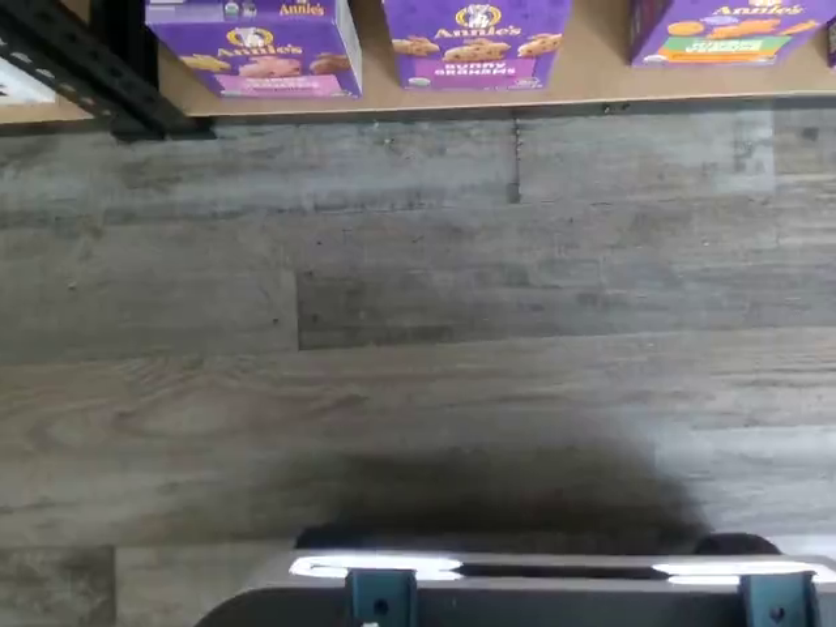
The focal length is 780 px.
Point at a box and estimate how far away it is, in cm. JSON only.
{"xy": [498, 46], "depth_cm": 64.9}
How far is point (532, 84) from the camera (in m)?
0.74
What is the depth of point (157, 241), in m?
0.84
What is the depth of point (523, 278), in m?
0.82
